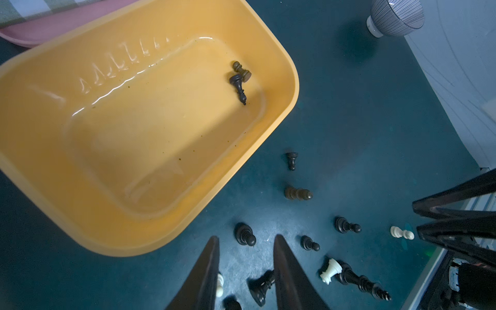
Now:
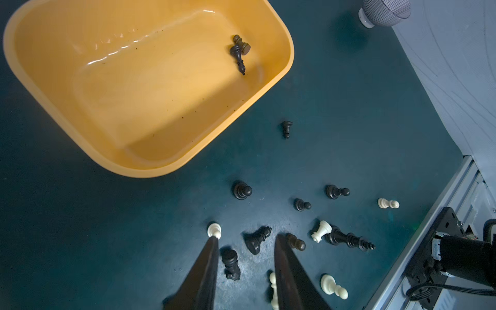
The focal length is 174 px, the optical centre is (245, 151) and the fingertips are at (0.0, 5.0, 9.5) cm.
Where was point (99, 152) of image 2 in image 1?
[85, 233]
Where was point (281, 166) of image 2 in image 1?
[287, 201]
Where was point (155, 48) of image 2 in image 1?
[149, 84]
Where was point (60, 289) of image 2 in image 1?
out of view
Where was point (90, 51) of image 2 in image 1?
[79, 96]
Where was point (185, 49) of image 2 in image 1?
[181, 82]
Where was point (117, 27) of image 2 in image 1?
[107, 69]
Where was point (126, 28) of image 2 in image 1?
[117, 67]
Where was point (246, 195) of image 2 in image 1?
[250, 244]
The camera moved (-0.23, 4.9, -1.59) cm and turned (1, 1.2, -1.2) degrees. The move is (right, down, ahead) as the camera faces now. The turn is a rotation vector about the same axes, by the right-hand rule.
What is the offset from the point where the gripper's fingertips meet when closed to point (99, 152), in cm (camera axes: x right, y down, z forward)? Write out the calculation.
Same point in image 1: (85, 233)
Lens distortion: small
With the camera's turn undone = (85, 233) rotated by (-1, -1.2, 1.2) degrees = (75, 235)
Parallax in y = 235 - 152 = 83 px
Pixels from centre = 235 - 151 = 84 px
Depth = (focal length * move down - pixels from centre * move ahead) / parallax = (174 * 4.9 - 84 * (-1.59)) / 83 = (852.6 - (-133.56)) / 83 = 986.16 / 83 = 11.9 cm
Right of the camera = (x - centre x) * depth / focal length = (99 - 245) * 11.9 / 174 = -10.0 cm
Down from the camera = (y - centre y) * depth / focal length = (152 - 151) * 11.9 / 174 = 0.1 cm
Offset = (right, down, depth) - fingertips = (-10.0, 0.1, 11.9) - (0.0, 5.0, 9.5) = (-10.0, -4.9, 2.4) cm
Would the fingertips close on that exact spot? no
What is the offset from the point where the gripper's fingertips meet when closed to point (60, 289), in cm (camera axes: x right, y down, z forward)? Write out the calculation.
Same point in image 1: out of view, so can't triangulate
Estimated depth ~ 15.0 cm
Right of the camera ~ -16.1 cm
Down from the camera ~ 11.3 cm
Offset = (right, down, depth) - fingertips = (-16.1, 11.3, 15.0) - (0.0, 5.0, 9.5) = (-16.1, 6.3, 5.5) cm
Would the fingertips close on that exact spot? no
